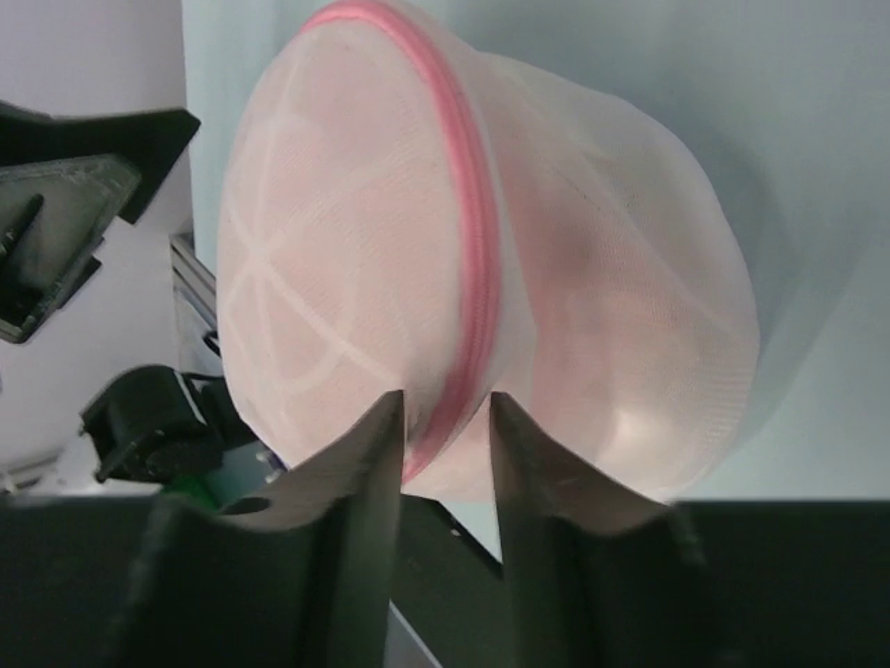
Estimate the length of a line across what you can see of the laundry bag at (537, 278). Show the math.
True span ≈ 19.0 cm
Edges: (222, 203), (756, 331)
Span in the image = √((756 - 222)² + (331 - 203)²) = 549 px
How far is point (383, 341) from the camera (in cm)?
14.6
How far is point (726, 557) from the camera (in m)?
0.032
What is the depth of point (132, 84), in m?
0.570
